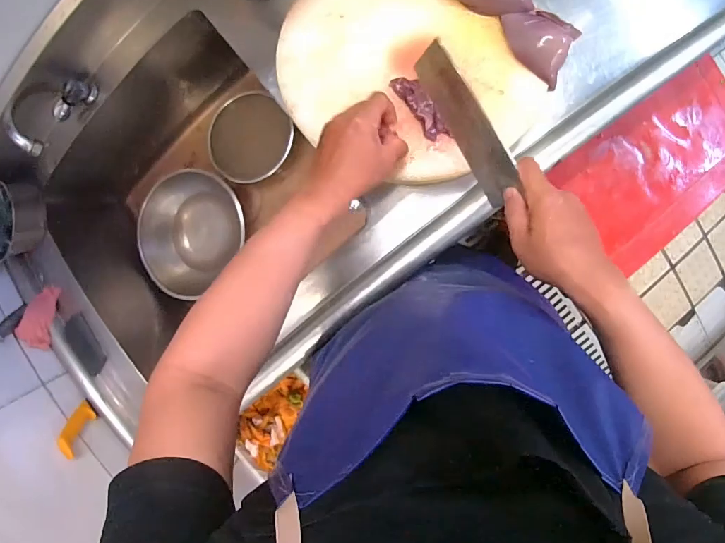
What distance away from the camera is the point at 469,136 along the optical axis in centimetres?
45.1

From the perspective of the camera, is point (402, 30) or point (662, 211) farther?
point (662, 211)

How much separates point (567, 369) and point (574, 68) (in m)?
0.522

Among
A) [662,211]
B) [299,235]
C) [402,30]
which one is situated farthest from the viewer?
[662,211]

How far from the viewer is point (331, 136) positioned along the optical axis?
45.7 cm

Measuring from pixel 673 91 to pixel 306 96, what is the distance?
2.733ft

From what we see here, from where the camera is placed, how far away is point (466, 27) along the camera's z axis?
0.512 m

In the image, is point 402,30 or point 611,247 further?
point 611,247

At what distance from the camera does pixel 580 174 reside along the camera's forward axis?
81.9 centimetres

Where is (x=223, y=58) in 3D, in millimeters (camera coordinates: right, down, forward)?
(-326, -483, 871)

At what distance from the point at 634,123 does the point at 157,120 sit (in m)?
1.099

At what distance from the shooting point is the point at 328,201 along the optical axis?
45.0cm

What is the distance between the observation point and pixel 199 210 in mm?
994

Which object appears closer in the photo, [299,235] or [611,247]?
[299,235]

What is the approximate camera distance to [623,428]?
0.767 feet

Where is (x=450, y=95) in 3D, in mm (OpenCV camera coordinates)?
(89, -191, 436)

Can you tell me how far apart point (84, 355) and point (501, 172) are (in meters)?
0.804

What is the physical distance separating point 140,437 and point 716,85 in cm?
126.2

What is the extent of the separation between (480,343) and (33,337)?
32.00 inches

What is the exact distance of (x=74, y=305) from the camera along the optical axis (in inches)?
28.93

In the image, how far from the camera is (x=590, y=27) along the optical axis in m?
0.545

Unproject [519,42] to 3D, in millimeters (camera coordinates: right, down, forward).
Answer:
(195, -306, 489)

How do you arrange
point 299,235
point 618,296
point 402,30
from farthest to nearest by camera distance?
point 402,30 > point 299,235 > point 618,296
